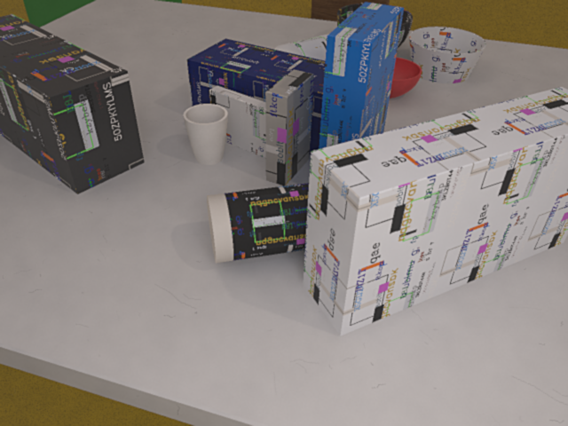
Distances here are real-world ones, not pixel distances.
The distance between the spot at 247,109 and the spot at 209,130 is 2.1 in.
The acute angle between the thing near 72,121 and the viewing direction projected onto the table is 49 deg.
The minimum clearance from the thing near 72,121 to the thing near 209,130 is 2.0 in.
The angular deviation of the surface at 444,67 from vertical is 13 deg.
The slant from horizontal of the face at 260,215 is 37 deg.
